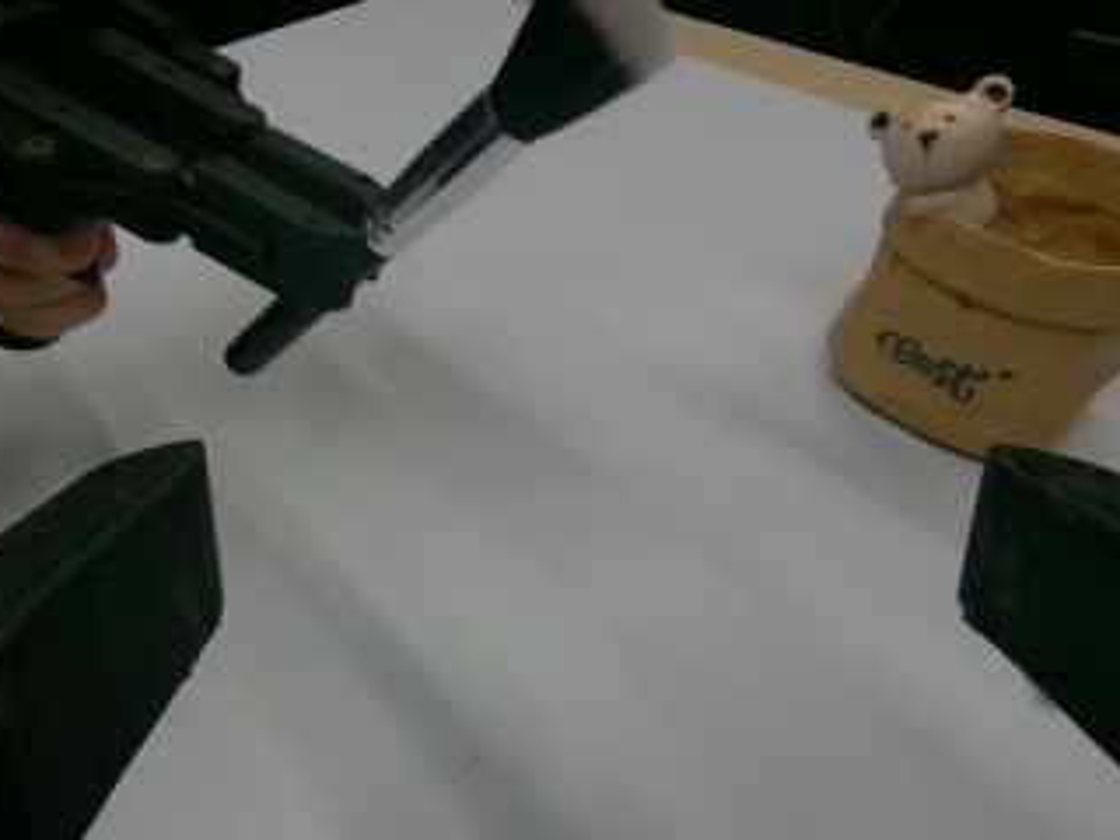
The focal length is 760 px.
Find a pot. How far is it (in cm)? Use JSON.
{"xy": [1006, 292], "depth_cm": 20.1}
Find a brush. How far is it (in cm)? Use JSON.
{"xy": [509, 106], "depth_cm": 13.6}
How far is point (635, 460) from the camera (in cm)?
25.4
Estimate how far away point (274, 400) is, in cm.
28.8
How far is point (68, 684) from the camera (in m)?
0.062
